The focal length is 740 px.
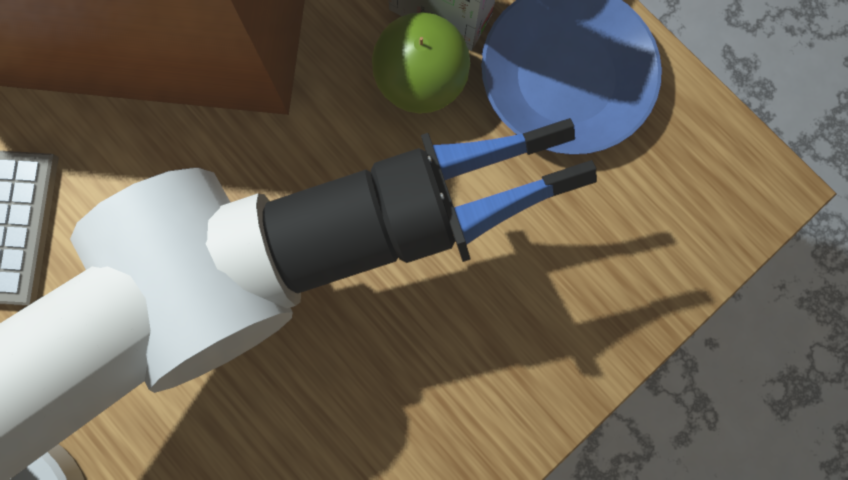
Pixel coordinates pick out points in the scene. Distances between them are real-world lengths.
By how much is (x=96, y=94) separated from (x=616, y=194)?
0.47m

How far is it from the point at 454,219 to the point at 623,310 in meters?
0.22

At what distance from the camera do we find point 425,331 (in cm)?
62.2

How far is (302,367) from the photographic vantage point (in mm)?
616

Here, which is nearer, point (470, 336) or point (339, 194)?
point (339, 194)

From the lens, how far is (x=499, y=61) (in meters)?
0.65

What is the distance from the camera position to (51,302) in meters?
0.45

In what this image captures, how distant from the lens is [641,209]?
0.64m

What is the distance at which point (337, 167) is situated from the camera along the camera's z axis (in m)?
0.65

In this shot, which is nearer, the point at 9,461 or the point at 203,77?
the point at 9,461

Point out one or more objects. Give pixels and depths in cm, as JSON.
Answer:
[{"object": "plate", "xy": [572, 69], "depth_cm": 65.9}]

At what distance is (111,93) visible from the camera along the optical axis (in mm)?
646

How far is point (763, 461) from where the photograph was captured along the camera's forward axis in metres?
1.44

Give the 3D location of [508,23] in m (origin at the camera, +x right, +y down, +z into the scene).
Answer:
(0.074, -0.190, 0.650)

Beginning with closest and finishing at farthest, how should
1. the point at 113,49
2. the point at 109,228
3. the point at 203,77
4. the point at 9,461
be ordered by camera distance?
the point at 9,461 → the point at 109,228 → the point at 113,49 → the point at 203,77

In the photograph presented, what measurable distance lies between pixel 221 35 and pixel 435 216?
0.19 m

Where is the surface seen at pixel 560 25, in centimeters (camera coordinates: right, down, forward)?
(12.3, -19.3, 66.4)

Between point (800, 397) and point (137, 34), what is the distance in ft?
4.64
